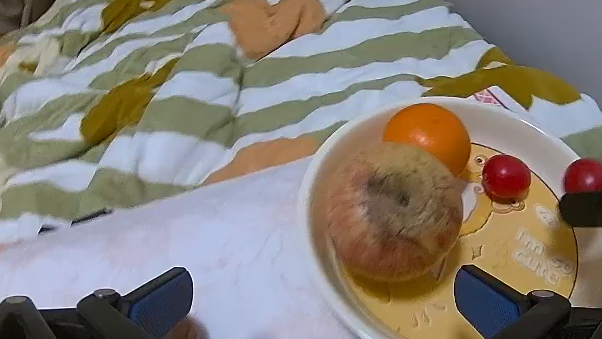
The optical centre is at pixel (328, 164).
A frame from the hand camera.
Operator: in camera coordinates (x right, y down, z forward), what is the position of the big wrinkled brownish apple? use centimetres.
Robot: (3.3, 1.9, 18.4)
